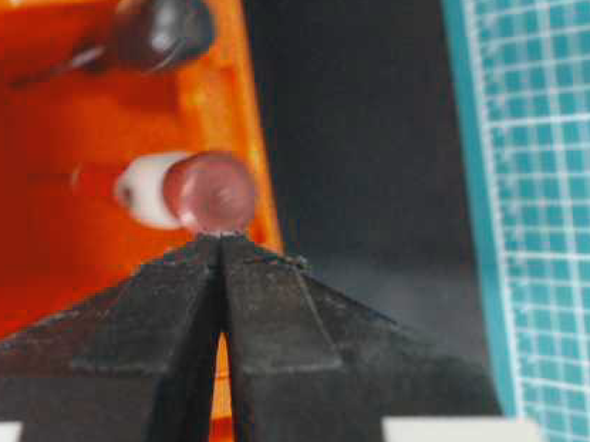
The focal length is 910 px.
Input: Does the camera see the point at column 103, row 63 from a shorter distance than the end cap near column 208, row 191? Reply YES or NO.
Output: NO
Input: Is the point at column 508, row 323 nearer the camera than the point at column 275, row 46, or is it the reverse?
Output: the point at column 508, row 323
Input: From the camera, how far is the point at column 403, row 47?
Output: ~14.5 inches
